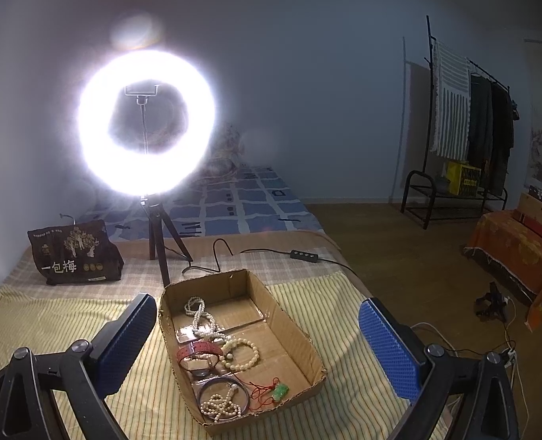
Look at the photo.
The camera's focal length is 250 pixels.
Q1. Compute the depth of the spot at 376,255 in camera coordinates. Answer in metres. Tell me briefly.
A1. 1.265 m.

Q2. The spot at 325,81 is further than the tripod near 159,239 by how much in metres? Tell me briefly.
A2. by 1.095 m

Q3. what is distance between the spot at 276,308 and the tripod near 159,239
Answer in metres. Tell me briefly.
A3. Close to 0.289 m.

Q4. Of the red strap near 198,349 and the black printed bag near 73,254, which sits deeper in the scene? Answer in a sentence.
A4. That's the black printed bag.

